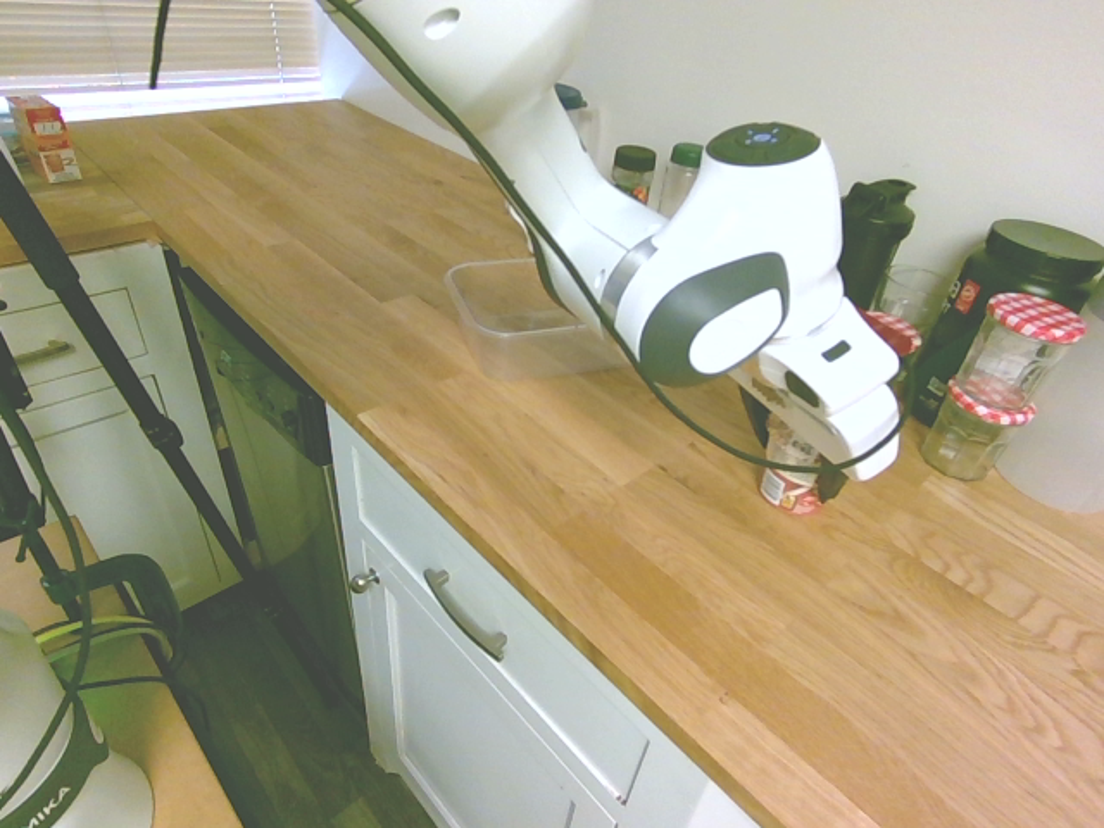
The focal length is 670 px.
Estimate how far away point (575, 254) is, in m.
0.467
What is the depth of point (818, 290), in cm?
45.1
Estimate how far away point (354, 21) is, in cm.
26.3
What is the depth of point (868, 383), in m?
0.459
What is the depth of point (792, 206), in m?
0.400
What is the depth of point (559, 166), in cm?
43.6
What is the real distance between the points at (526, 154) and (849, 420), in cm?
28.4
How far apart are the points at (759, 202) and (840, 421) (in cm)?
17.1
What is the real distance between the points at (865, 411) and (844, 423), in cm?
1.7
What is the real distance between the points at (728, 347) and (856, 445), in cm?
13.7
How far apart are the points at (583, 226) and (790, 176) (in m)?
0.140
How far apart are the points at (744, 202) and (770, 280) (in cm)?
4.8
